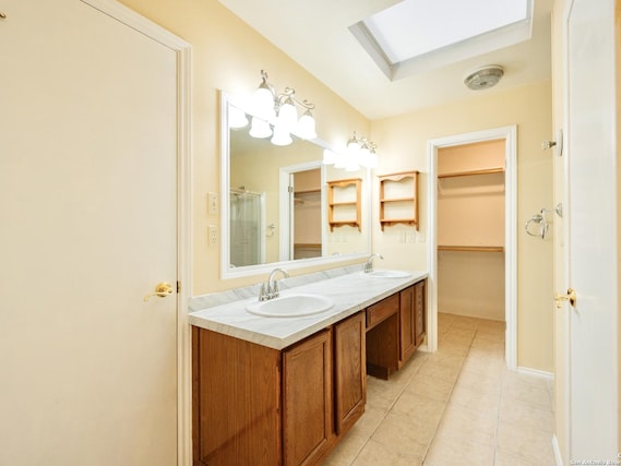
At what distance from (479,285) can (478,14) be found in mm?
3171

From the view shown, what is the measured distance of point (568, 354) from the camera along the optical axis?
1150 millimetres

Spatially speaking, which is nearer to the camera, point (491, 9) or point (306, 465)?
point (306, 465)

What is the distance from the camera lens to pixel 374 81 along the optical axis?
235cm

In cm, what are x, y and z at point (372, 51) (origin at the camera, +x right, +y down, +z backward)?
(46, -132, -206)

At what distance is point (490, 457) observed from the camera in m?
1.48

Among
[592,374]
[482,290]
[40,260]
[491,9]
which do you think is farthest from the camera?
[482,290]

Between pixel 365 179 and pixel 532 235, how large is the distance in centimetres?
157

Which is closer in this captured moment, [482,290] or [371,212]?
[371,212]

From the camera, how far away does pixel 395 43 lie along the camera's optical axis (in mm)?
2081

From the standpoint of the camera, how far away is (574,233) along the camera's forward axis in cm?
103

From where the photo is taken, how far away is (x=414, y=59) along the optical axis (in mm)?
2247

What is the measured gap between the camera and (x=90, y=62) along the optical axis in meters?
1.07

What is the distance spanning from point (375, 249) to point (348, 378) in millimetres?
1781

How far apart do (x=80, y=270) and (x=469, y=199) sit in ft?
13.5

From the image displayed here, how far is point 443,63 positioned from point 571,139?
4.59ft

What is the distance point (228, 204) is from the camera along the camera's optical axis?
160cm

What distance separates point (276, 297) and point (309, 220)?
0.88 metres

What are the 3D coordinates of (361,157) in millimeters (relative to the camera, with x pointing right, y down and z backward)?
(513, -751, -2814)

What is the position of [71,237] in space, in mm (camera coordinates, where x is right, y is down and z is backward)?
(-864, 16, -1035)

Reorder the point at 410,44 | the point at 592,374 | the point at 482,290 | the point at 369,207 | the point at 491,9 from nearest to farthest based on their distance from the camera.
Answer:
the point at 592,374 → the point at 491,9 → the point at 410,44 → the point at 369,207 → the point at 482,290

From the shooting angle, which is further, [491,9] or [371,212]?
[371,212]

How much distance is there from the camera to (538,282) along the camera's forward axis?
7.67 ft
